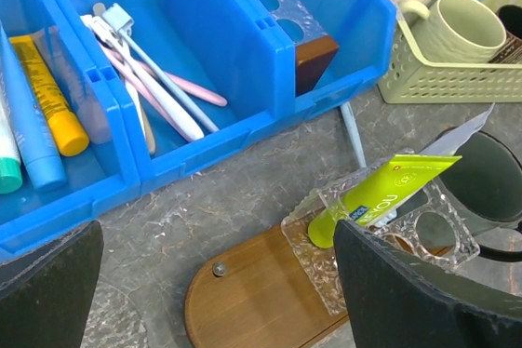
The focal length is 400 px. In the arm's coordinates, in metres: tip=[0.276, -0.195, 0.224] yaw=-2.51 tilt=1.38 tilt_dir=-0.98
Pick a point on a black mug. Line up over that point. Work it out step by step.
Black mug: pixel (484, 183)
Going straight down, the gripper lands at: (166, 322)
Gap right in the image ≈ 0.279 m
Gap up in the image ≈ 0.116 m
Image right, in the arm's axes = (cos(yaw), sin(yaw)) = (cos(-2.51), sin(-2.51)) = (-0.807, -0.590)
Image up, in the arm's axes = (-sin(yaw), cos(yaw)) = (0.590, -0.807)
Move = gap right · image right + gap up · image up = 0.279 · (-0.807, -0.590) + 0.116 · (0.590, -0.807) = (-0.157, -0.258) m
New position = tip + move = (0.276, -0.195) + (-0.157, -0.258) = (0.119, -0.453) m
Length of the move = √((-0.157)² + (-0.258)²) = 0.302 m
Lined up to begin with (within 0.02 m)? 0.302 ≥ 0.02, so no
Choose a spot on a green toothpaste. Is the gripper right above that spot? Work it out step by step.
Green toothpaste: pixel (393, 183)
Going straight down, the gripper lands at: (166, 322)
Gap right in the image ≈ 0.126 m
Gap up in the image ≈ 0.064 m
Image right, in the arm's axes = (cos(yaw), sin(yaw)) = (cos(-2.51), sin(-2.51)) = (-0.807, -0.590)
Image up, in the arm's axes = (-sin(yaw), cos(yaw)) = (0.590, -0.807)
Move = gap right · image right + gap up · image up = 0.126 · (-0.807, -0.590) + 0.064 · (0.590, -0.807) = (-0.064, -0.126) m
New position = tip + move = (0.276, -0.195) + (-0.064, -0.126) = (0.212, -0.321) m
Length of the move = √((-0.064)² + (-0.126)²) = 0.141 m
Lined up (within 0.02 m)? 0.141 ≥ 0.02, so no
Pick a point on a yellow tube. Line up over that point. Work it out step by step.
Yellow tube: pixel (70, 137)
Going straight down, the gripper lands at: (166, 322)
Gap right in the image ≈ -0.096 m
Gap up in the image ≈ 0.145 m
Image right, in the arm's axes = (cos(yaw), sin(yaw)) = (cos(-2.51), sin(-2.51)) = (-0.807, -0.590)
Image up, in the arm's axes = (-sin(yaw), cos(yaw)) = (0.590, -0.807)
Move = gap right · image right + gap up · image up = -0.096 · (-0.807, -0.590) + 0.145 · (0.590, -0.807) = (0.163, -0.060) m
New position = tip + move = (0.276, -0.195) + (0.163, -0.060) = (0.439, -0.255) m
Length of the move = √(0.163² + (-0.060)²) = 0.174 m
Lined up to begin with (within 0.02 m)? 0.174 ≥ 0.02, so no
